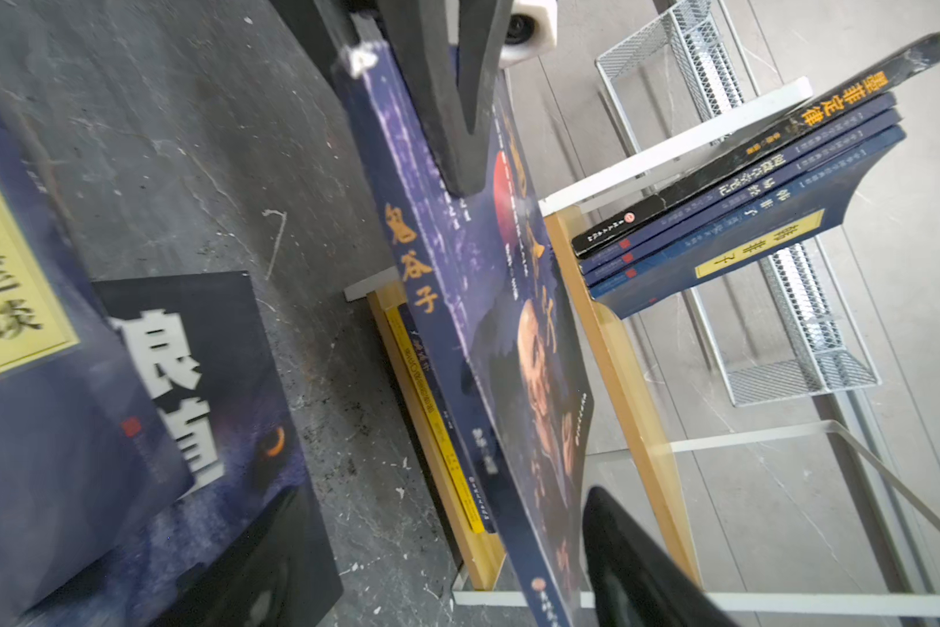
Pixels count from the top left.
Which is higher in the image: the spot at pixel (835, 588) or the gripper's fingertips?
The gripper's fingertips.
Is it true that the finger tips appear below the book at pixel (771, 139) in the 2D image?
Yes.
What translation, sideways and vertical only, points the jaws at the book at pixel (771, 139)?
Right by 19.2 cm, up by 5.6 cm.
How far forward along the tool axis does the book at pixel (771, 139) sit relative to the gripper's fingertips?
18.4 cm.
